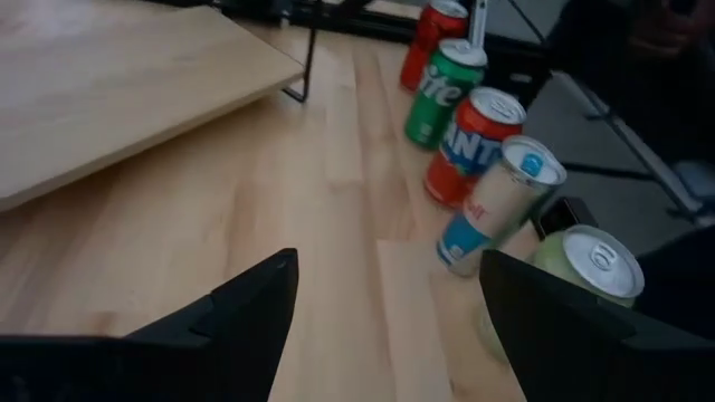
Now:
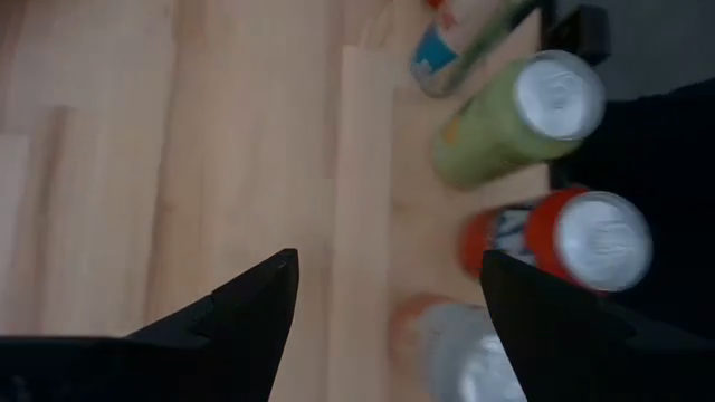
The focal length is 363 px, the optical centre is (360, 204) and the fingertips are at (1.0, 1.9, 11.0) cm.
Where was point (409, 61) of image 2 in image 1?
[436, 250]
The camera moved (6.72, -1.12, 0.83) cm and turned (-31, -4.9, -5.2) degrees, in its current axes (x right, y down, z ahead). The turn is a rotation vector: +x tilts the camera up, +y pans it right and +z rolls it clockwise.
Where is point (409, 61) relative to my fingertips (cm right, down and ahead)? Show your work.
Same point in image 1: (436, 250)
Lens distortion: small
Without the rotation = (436, 250) rotated by (31, 4.9, 5.2) degrees = (482, 52)
Shift in x = 482 − 409 = 73 px
Pixels from centre = 482 − 360 = 122 px
Depth = (focal length × move right − pixels from centre × move ahead) ÷ shift = (363 × 6.72 − 122 × 0.83) ÷ 73 = (2439.36 − 101.26) ÷ 73 = 2338.1 ÷ 73 = 32.0 cm
Right of the camera = (x − centre x) × depth ÷ focal length = (409 − 360) × 32.0 ÷ 363 = 4.3 cm
Down from the camera = (y − centre y) × depth ÷ focal length = (61 − 204) × 32.0 ÷ 363 = -12.6 cm
Offset = (right, down, depth) − fingertips = (4.3, -12.6, 32.0) − (1.0, 1.9, 11.0) = (3.3, -14.5, 21.0) cm
Between the fingers? no
